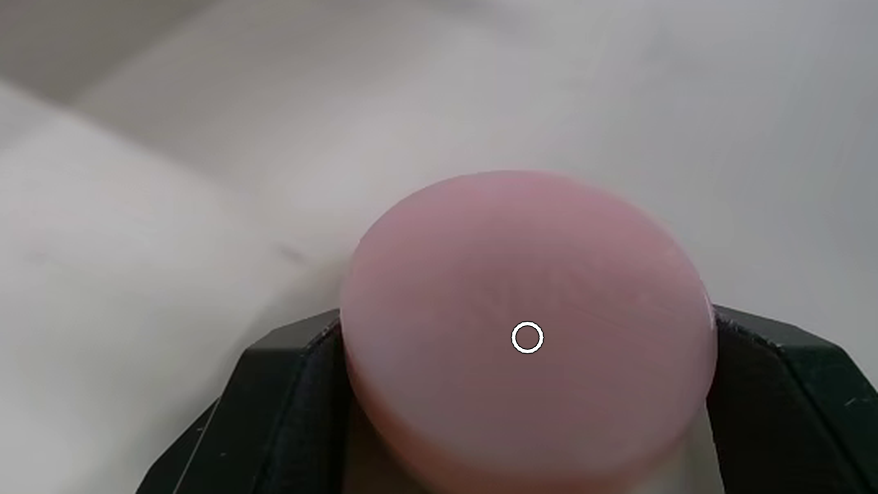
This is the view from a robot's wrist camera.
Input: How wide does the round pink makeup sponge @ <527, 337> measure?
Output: Side to side, the width of the round pink makeup sponge @ <527, 337> is about 5.4 centimeters.
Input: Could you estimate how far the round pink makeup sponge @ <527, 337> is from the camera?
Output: In camera coordinates, the round pink makeup sponge @ <527, 337> has a depth of 8.5 centimeters.
